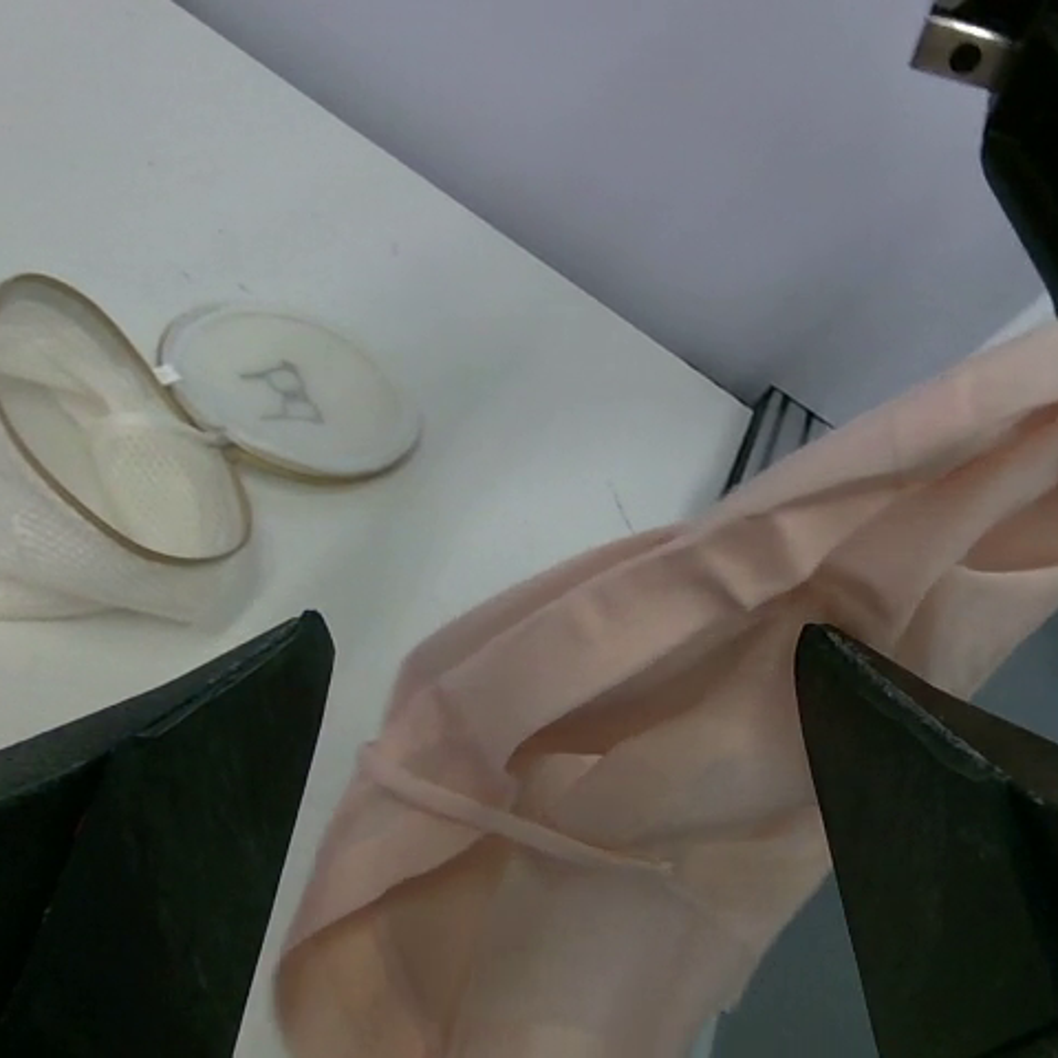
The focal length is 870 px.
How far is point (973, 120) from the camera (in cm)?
66.8
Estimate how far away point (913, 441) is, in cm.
12.5
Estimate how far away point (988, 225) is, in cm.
71.2
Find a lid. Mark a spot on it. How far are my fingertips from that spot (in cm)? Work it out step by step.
Where the fingertips would meet: at (559, 637), depth ~ 14.9 cm
Lid: at (272, 380), depth ~ 55.3 cm
Forward = object depth - fingertip depth = 55.3 - 14.9 = 40.4 cm
Right of the fingertips ~ -20.1 cm
Down from the fingertips ~ -11.7 cm
Total distance = sqrt(forward**2 + right**2 + down**2) = sqrt(40.4**2 + (-20.1)**2 + (-11.7)**2) = 46.6 cm
